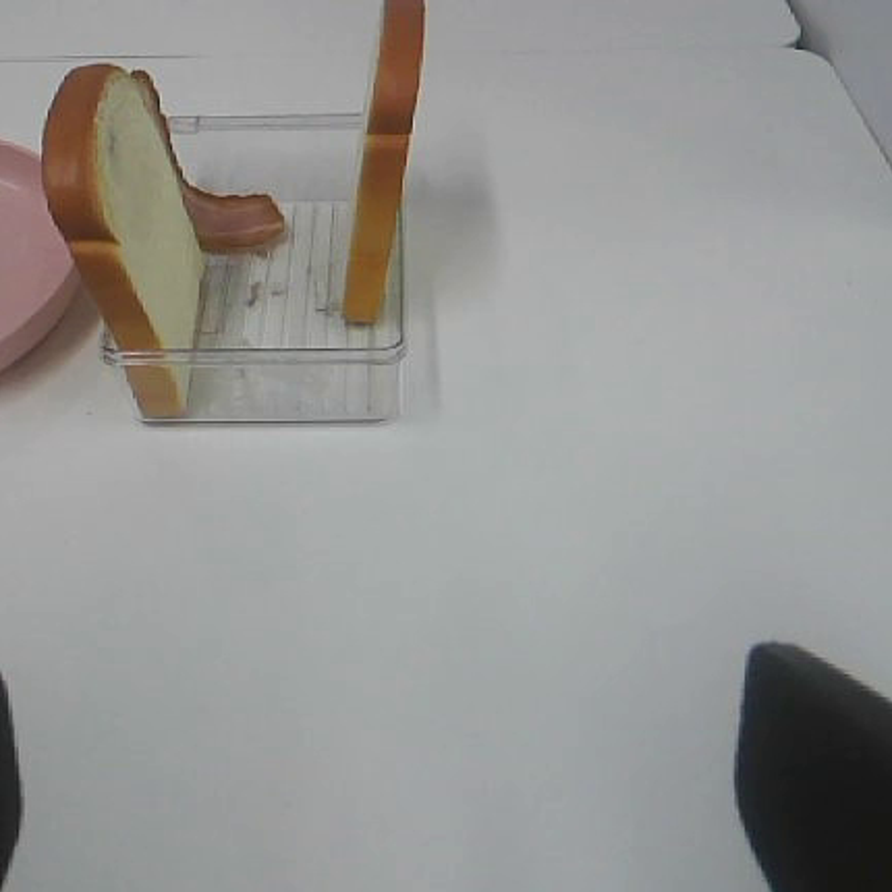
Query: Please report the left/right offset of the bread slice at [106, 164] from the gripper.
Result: Best guess: 9.2 cm to the left.
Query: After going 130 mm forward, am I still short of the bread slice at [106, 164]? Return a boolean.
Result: true
